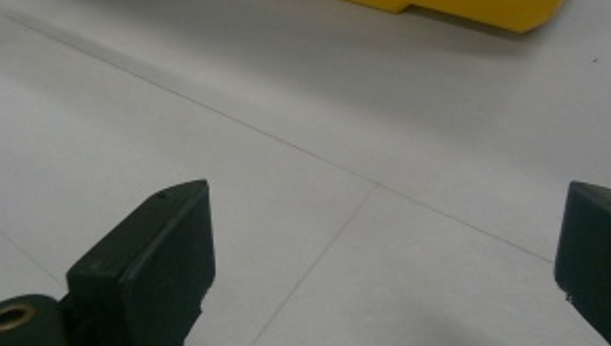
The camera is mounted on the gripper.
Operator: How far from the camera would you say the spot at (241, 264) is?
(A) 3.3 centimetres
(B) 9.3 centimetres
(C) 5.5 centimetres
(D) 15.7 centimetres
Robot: (D)
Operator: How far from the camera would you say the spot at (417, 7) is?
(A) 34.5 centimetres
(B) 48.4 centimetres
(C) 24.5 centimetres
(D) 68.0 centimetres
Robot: (C)
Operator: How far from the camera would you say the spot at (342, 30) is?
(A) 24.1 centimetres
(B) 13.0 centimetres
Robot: (A)
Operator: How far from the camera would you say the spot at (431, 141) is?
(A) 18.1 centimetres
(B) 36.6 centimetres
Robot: (A)
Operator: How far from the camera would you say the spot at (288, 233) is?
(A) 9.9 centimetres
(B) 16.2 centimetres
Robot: (B)
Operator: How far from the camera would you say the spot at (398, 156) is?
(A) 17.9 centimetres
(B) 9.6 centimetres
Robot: (A)
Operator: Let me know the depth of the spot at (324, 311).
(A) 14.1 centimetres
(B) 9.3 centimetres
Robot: (A)
